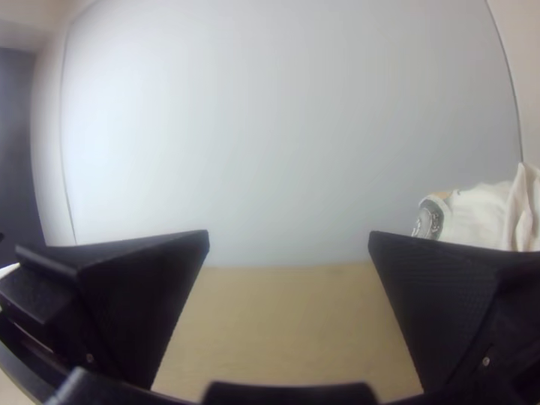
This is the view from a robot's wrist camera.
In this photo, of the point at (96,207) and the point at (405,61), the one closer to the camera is the point at (405,61).
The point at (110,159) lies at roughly 34 in from the camera.
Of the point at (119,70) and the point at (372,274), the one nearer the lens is the point at (372,274).
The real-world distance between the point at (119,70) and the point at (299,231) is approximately 36 in.
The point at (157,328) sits 3 in from the camera.
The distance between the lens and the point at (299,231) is 28 in.
